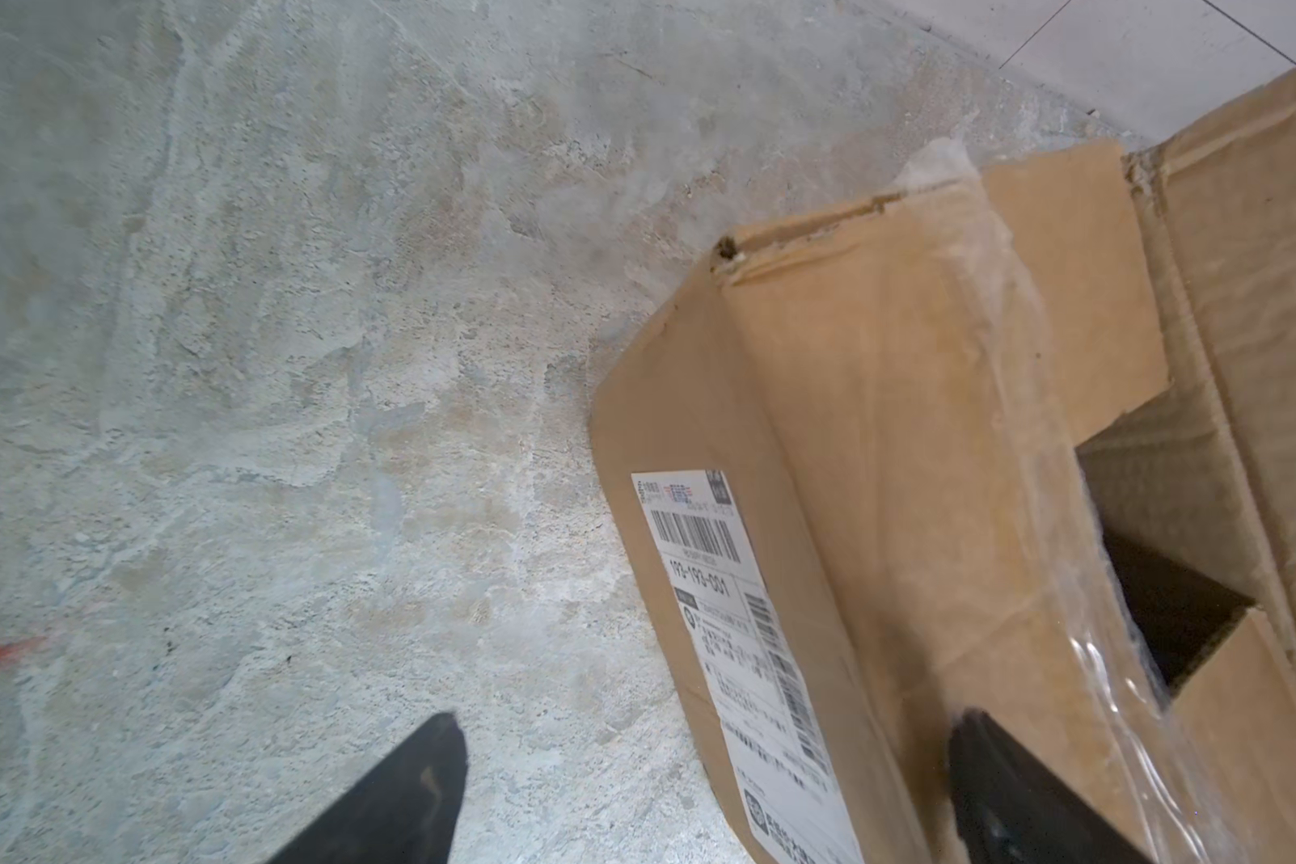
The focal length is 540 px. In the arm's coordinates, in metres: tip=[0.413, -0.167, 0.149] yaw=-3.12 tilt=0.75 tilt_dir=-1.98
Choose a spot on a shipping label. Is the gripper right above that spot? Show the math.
Shipping label: at (735, 626)
Where the gripper would land: (572, 633)
Gap right in the image ≈ 0.024 m
Gap up in the image ≈ 0.012 m
Image right, in the arm's axes = (cos(yaw), sin(yaw)) = (cos(-3.12), sin(-3.12)) = (-1.000, -0.022)
Image up, in the arm's axes = (-sin(yaw), cos(yaw)) = (0.022, -1.000)
Move = gap right * image right + gap up * image up = 0.024 * (-1.000, -0.022) + 0.012 * (0.022, -1.000) = (-0.024, -0.013) m
Target = tip + move = (0.413, -0.167) + (-0.024, -0.013) = (0.389, -0.180) m
Distance to move = sqrt((-0.024)^2 + (-0.013)^2) = 0.027 m
Lined up (within 0.02 m)? 0.027 >= 0.02, so no
